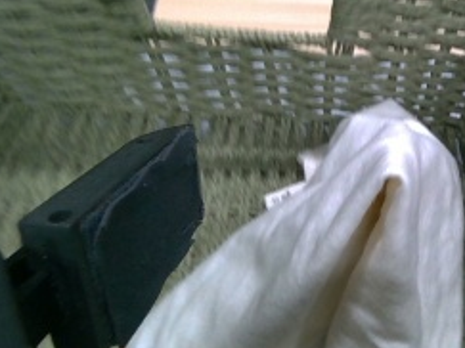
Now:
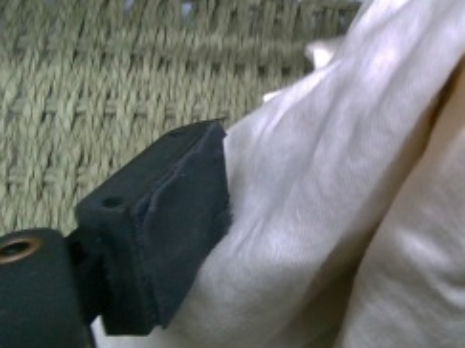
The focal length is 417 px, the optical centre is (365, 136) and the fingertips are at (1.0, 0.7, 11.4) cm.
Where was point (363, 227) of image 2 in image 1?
[328, 303]
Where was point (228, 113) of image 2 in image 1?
[237, 210]
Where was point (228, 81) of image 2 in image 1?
[237, 183]
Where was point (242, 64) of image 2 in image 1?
[247, 169]
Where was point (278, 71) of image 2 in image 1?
[276, 174]
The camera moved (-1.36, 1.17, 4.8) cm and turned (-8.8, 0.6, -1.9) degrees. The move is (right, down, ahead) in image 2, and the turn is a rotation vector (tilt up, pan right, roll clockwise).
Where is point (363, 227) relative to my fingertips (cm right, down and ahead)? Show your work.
In image 1: (328, 303)
Lens distortion: small
Without the rotation = (328, 303) rotated by (8.8, -0.6, 1.9) degrees = (321, 231)
Disparity in x = 321 - 363 = -42 px
Pixels from centre = 321 - 365 = -44 px
Depth = (focal length * move right - pixels from centre * move ahead) / disparity = (417 * (-1.36) - (-44) * 4.8) / (-42) = (-567.12 - (-211.2)) / (-42) = -355.92 / (-42) = 8.5 cm
Right of the camera = (x - centre x) * depth / focal length = (363 - 365) * 8.5 / 417 = 0.0 cm
Down from the camera = (y - centre y) * depth / focal length = (227 - 136) * 8.5 / 417 = 1.9 cm
Offset = (right, down, depth) - fingertips = (0.0, 1.9, 8.5) - (1.0, 0.7, 11.4) = (-1.0, 1.2, -2.9) cm
Between the fingers? maybe
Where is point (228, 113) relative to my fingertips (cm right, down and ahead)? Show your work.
In image 1: (237, 210)
Lens distortion: small
Without the rotation = (237, 210) rotated by (8.8, -0.6, 1.9) degrees = (233, 141)
Disparity in y = 141 - 113 = 28 px
Pixels from centre = 141 - 136 = 5 px
Depth = (focal length * move down - pixels from centre * move ahead) / disparity = (417 * 1.17 - 5 * 4.8) / 28 = (487.89 - 24) / 28 = 463.89 / 28 = 16.6 cm
Right of the camera = (x - centre x) * depth / focal length = (228 - 365) * 16.6 / 417 = -5.5 cm
Down from the camera = (y - centre y) * depth / focal length = (113 - 136) * 16.6 / 417 = -0.9 cm
Offset = (right, down, depth) - fingertips = (-5.5, -0.9, 16.6) - (1.0, 0.7, 11.4) = (-6.5, -1.6, 5.2) cm
Between the fingers? no
